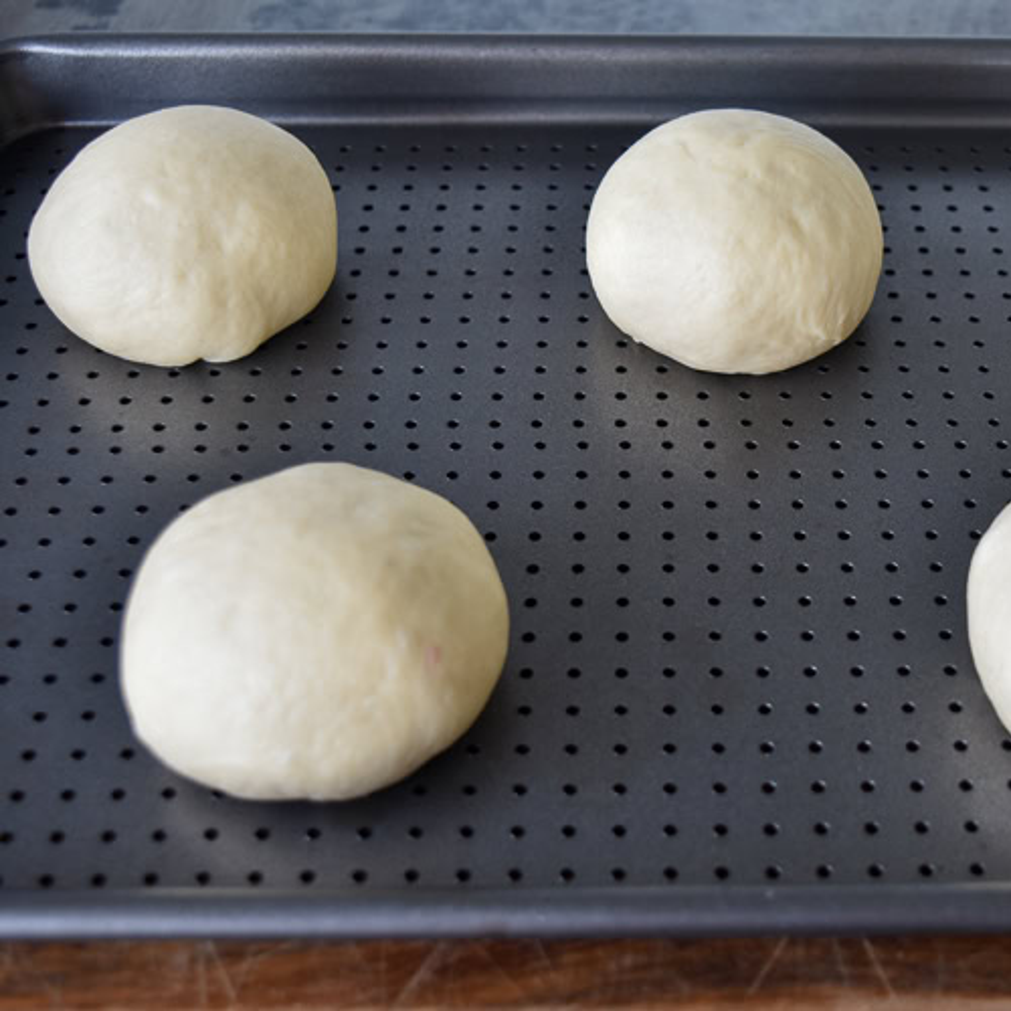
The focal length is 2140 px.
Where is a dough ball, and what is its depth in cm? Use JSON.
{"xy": [312, 633], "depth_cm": 48.4}
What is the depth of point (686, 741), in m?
0.513
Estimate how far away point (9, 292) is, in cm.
59.7
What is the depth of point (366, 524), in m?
0.503
